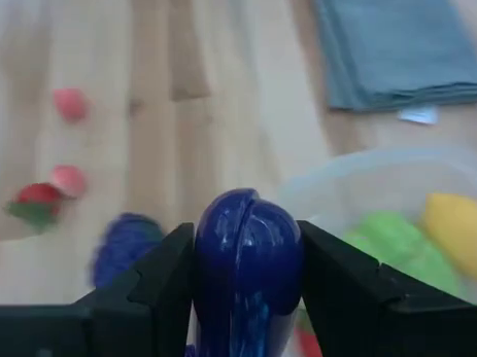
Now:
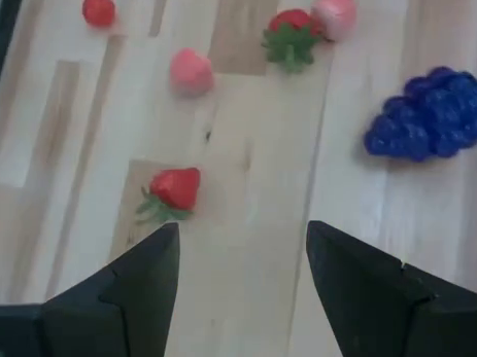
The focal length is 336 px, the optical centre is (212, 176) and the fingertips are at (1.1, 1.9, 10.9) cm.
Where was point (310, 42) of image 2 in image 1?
[51, 207]
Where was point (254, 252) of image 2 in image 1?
out of view
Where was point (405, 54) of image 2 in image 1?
[126, 196]
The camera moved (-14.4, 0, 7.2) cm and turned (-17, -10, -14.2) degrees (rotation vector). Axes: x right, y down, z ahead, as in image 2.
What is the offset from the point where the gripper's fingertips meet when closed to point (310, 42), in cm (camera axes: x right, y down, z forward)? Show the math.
In image 1: (51, 207)
Lens distortion: small
With the camera's turn undone = (51, 207) rotated by (17, 10, 14.2) degrees = (124, 76)
Parallax in x = 124 - 310 = -186 px
Pixels from centre = 124 - 212 = -88 px
Depth = (focal length * move right - pixels from centre * move ahead) / parallax = (336 * (-14.4) - (-88) * 7.2) / (-186) = (-4838.4 - (-633.6)) / (-186) = -4204.8 / (-186) = 22.6 cm
Right of the camera = (x - centre x) * depth / focal length = (310 - 212) * 22.6 / 336 = 6.6 cm
Down from the camera = (y - centre y) * depth / focal length = (42 - 176) * 22.6 / 336 = -9.0 cm
From the fingertips = (right, down, depth) - fingertips = (6.6, -9.0, 22.6) - (1.1, 1.9, 10.9) = (5.5, -10.9, 11.7) cm
Would the fingertips close on that exact spot? no
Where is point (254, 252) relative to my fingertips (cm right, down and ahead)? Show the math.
In image 1: out of view, so can't triangulate
Depth ≈ 22.3 cm
Right of the camera = (x - centre x) * depth / focal length = (254 - 212) * 22.3 / 336 = 2.8 cm
Down from the camera = (y - centre y) * depth / focal length = (252 - 176) * 22.3 / 336 = 5.0 cm
From the fingertips = (right, down, depth) - fingertips = (2.8, 5.0, 22.3) - (1.1, 1.9, 10.9) = (1.7, 3.1, 11.4) cm
Would the fingertips close on that exact spot? no
